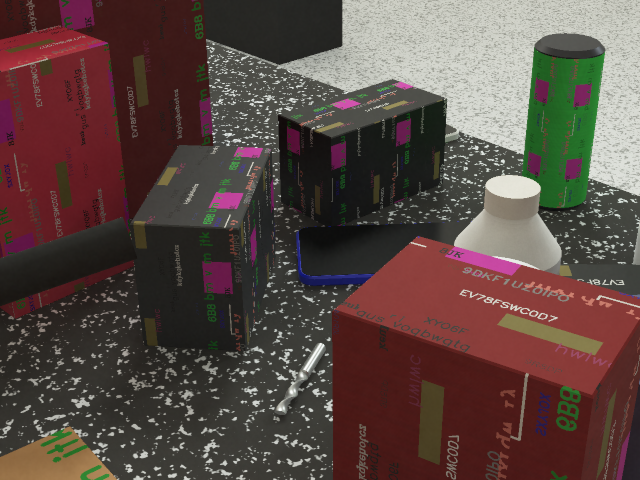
Is the distance from the camera to the box at <205, 247> greater than the distance to the can at <562, 117>?
Answer: No
When you look at this photo, can you tell me which of the two, the surface at <470, 43> or the surface at <304, 225>, is positioned farther away from the camera that took it? Answer in a sentence.
Answer: That's the surface at <470, 43>.
Can you tell me which is farther away, the surface at <180, 125> or the surface at <580, 443>? Tell me briefly.
Answer: Looks like the surface at <180, 125>.
Tell me the distance between the camera and the surface at <631, 330>. I need it in centimeters. Tell me briefly.
Answer: 35.2 cm, roughly.
